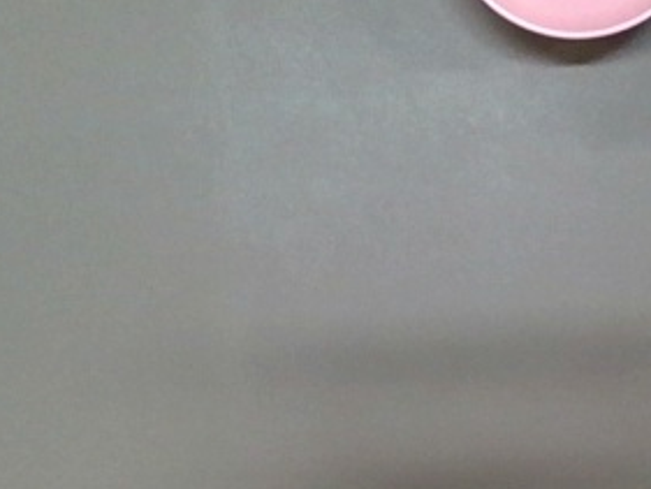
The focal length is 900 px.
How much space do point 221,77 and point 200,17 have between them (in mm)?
34

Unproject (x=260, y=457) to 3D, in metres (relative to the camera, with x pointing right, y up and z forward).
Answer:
(-0.038, -0.128, 0.535)

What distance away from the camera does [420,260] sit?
1.690 feet

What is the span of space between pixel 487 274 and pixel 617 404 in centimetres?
10.8

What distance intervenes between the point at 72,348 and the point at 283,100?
0.192 m

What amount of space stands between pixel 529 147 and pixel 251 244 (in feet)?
0.549

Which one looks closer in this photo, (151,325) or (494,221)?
(494,221)

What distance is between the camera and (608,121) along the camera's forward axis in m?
0.496

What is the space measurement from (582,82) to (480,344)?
0.157 meters

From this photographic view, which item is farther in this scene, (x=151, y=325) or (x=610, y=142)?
(x=151, y=325)

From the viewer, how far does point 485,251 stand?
0.509 m

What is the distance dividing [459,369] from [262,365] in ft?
0.379

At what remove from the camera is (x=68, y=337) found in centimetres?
54.9

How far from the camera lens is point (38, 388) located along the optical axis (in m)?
0.553

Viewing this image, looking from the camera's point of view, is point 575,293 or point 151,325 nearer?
point 575,293

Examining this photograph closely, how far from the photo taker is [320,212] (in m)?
0.523

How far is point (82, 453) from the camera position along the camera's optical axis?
551 mm

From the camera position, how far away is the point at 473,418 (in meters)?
0.514

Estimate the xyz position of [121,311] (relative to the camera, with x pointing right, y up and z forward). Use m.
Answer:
(-0.118, -0.041, 0.543)

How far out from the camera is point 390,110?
1.687 ft

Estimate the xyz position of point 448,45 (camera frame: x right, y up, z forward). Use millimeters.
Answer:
(69, 109, 508)
